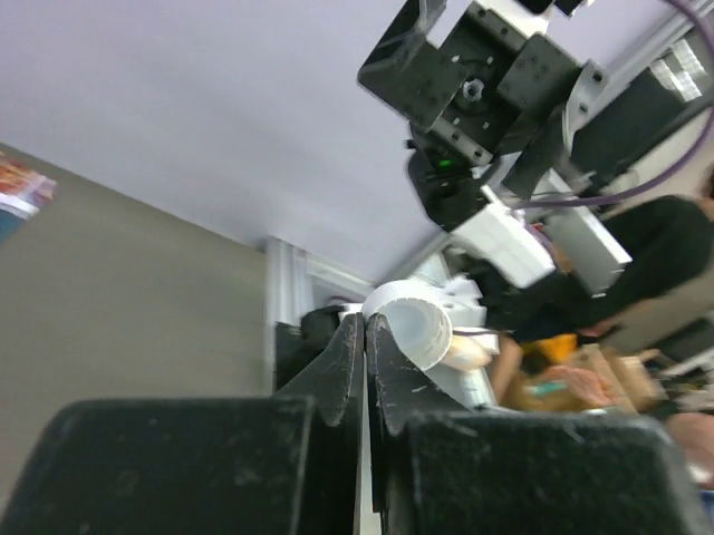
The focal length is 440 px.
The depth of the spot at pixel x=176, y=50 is 60.5 centimetres.
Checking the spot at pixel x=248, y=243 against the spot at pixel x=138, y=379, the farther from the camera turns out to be the spot at pixel x=248, y=243.
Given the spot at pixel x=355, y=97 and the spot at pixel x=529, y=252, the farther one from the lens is the spot at pixel x=355, y=97.
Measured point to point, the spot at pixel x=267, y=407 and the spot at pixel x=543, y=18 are 36.4 centimetres apart.
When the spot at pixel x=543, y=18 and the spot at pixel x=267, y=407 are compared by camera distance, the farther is the spot at pixel x=543, y=18.
